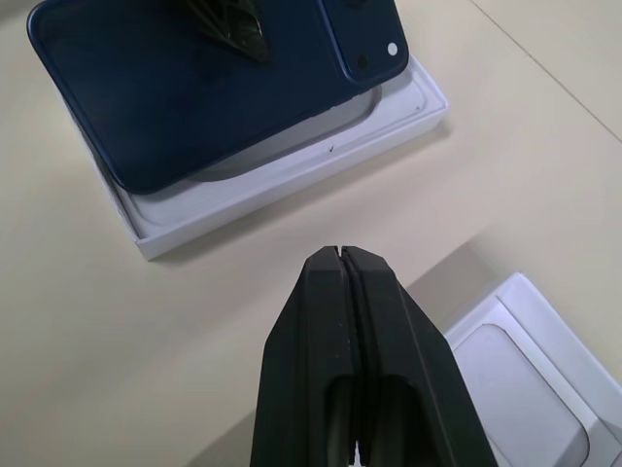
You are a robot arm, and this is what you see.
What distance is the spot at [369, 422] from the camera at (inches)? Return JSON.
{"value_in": 2.5}
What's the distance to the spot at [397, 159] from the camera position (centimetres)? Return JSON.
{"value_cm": 19.9}
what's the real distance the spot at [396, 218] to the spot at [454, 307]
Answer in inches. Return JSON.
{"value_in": 1.9}
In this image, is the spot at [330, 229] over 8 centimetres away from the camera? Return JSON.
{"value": true}
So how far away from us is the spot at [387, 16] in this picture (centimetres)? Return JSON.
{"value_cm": 18.8}
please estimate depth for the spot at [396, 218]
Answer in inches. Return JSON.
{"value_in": 7.4}
